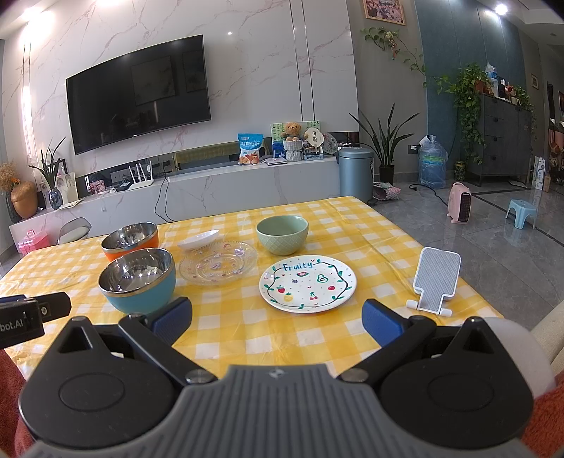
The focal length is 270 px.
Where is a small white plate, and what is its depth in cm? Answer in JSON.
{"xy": [206, 239], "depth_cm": 51.8}
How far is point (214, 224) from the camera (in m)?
0.677
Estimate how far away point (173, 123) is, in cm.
173.4
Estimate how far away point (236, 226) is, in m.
0.657
